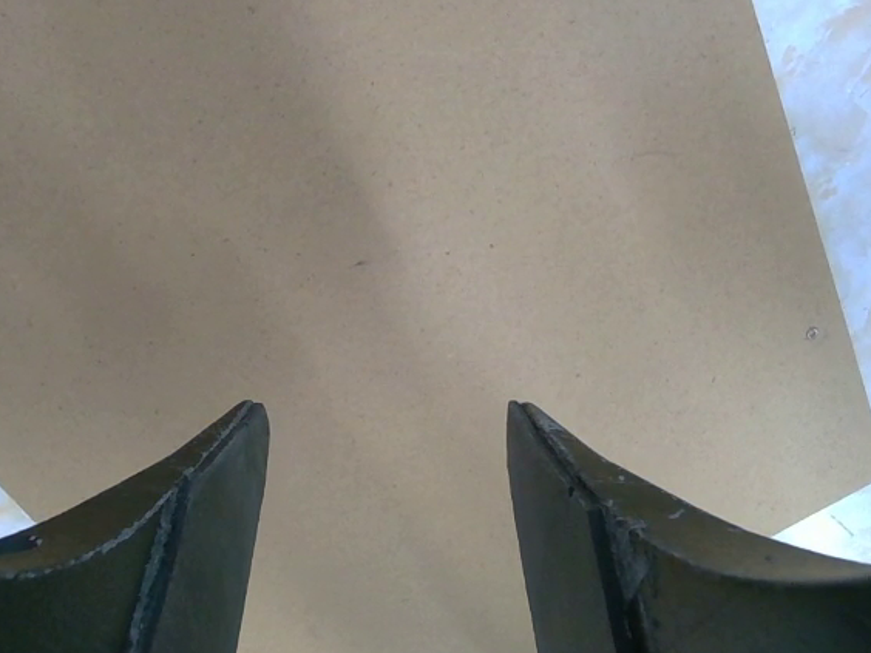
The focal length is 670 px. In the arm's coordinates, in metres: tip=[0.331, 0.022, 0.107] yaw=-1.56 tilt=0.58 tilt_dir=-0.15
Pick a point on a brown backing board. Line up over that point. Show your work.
Brown backing board: pixel (382, 198)
Where the gripper would land: (360, 312)
Offset right in the picture ≈ 0.007 m
Offset up in the picture ≈ 0.039 m
Picture right, in the arm's axes = (cos(yaw), sin(yaw)) = (cos(-1.56), sin(-1.56)) = (0.011, -1.000)
Picture up, in the arm's axes = (-sin(yaw), cos(yaw)) = (1.000, 0.011)
Move = offset right · picture right + offset up · picture up = 0.007 · (0.011, -1.000) + 0.039 · (1.000, 0.011) = (0.039, -0.007) m
New position = tip + move = (0.331, 0.022) + (0.039, -0.007) = (0.370, 0.015) m
Length of the move = √(0.039² + (-0.007)²) = 0.040 m
Lined up before moving (within 0.02 m)? 0.040 ≥ 0.02, so no
